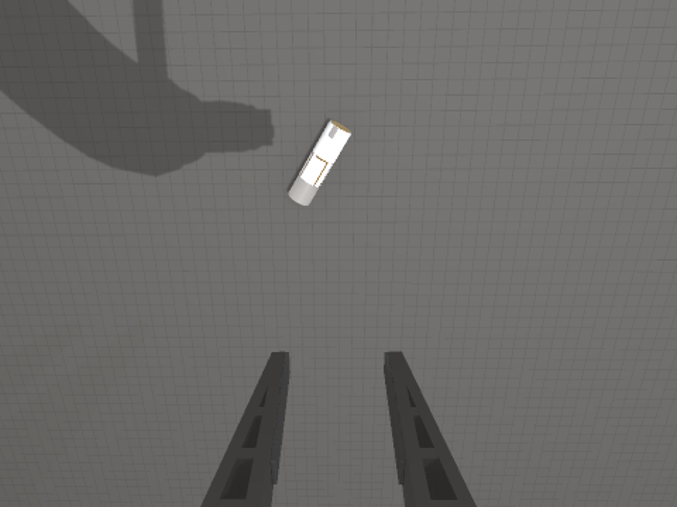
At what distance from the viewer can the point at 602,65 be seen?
0.40m

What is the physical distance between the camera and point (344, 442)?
21.63 inches

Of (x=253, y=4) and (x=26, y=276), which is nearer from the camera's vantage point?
(x=253, y=4)

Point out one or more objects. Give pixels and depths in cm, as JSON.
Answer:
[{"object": "battery", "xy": [319, 162], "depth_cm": 40.8}]

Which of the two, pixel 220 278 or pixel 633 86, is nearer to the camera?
pixel 633 86

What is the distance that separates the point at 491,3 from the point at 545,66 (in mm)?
59

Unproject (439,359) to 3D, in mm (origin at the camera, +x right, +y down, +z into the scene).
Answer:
(91, 97, 506)

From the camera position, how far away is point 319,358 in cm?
50.6

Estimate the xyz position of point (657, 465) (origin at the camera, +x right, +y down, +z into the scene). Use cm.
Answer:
(31.7, 21.1, 56.1)

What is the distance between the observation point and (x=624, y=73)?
0.40 metres

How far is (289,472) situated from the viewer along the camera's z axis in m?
0.57

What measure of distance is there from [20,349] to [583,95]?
0.52m

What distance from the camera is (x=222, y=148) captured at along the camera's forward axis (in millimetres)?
422

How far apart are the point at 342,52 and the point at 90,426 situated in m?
0.42

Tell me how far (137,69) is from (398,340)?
1.004 ft

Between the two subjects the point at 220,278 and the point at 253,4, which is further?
the point at 220,278

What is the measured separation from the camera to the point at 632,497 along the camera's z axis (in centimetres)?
58.0

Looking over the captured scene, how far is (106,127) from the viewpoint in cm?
41.5
